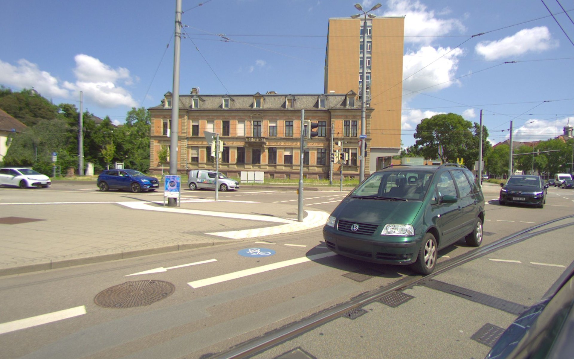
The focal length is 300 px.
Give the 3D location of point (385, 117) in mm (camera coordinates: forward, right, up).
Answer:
(71339, 24574, 13658)

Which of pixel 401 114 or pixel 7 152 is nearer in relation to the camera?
pixel 7 152

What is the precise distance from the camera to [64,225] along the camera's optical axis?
7.23m

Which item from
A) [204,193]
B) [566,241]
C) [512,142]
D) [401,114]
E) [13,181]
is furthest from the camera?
[401,114]

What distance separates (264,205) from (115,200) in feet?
21.8

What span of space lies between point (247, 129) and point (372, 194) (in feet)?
143

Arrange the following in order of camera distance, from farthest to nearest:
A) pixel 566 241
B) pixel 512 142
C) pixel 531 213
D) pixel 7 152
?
pixel 512 142 > pixel 7 152 > pixel 531 213 > pixel 566 241

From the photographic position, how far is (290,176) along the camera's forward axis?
4703 cm

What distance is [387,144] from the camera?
2827 inches

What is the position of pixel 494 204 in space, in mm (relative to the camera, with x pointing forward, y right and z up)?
(15409, 10970, -1422)

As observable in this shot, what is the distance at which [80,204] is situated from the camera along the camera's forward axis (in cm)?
1128

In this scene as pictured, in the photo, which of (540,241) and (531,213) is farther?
(531,213)

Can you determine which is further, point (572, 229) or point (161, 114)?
point (161, 114)

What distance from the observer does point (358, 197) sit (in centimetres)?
544

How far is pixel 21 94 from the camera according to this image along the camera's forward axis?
240ft

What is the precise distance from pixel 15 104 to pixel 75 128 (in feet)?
119

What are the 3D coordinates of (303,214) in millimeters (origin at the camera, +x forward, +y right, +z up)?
(11296, 770, -1386)

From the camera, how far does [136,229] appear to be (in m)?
7.03

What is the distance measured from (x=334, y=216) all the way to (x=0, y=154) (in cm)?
6112

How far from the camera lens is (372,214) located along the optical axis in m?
4.73

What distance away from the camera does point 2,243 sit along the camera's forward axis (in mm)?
5444

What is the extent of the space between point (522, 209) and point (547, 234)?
677cm

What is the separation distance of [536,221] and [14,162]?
60.3 metres
